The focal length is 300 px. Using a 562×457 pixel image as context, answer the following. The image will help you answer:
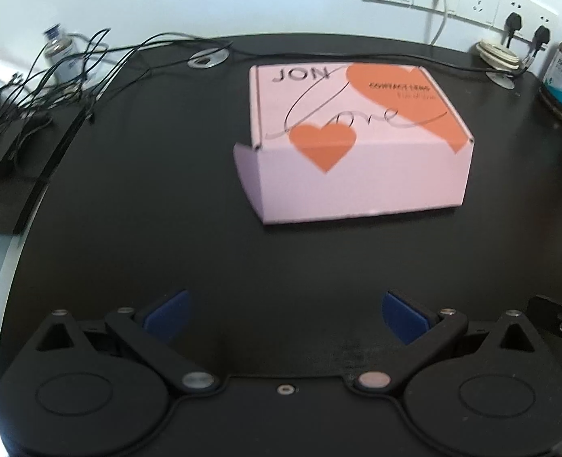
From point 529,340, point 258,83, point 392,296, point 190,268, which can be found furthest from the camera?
point 258,83

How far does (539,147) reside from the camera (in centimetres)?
27.8

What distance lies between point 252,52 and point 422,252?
1.161 feet

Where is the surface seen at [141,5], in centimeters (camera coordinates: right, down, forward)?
(-24.3, -38.1, 37.2)

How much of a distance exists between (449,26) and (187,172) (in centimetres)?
50.6

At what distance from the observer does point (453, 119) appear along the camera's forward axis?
0.691 feet

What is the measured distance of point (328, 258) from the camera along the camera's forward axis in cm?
21.6

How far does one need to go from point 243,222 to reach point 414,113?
163 mm

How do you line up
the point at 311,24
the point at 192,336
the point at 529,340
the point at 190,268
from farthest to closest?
1. the point at 311,24
2. the point at 190,268
3. the point at 192,336
4. the point at 529,340

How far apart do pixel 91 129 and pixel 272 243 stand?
28.7cm

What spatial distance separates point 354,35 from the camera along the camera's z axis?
0.415 metres

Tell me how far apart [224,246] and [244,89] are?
0.210 meters

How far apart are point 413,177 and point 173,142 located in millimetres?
230

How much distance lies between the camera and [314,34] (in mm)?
415

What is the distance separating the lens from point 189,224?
23.5cm

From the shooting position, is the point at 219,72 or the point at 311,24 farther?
the point at 311,24

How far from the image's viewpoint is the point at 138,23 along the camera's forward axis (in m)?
0.400

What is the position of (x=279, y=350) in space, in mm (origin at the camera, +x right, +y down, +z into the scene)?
(-1, 79, 184)

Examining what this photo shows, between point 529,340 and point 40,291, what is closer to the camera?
point 529,340

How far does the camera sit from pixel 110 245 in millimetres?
228

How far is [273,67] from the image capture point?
250 mm

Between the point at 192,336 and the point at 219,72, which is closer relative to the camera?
the point at 192,336

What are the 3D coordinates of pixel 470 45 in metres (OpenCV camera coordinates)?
(0.355, -0.340, 0.406)
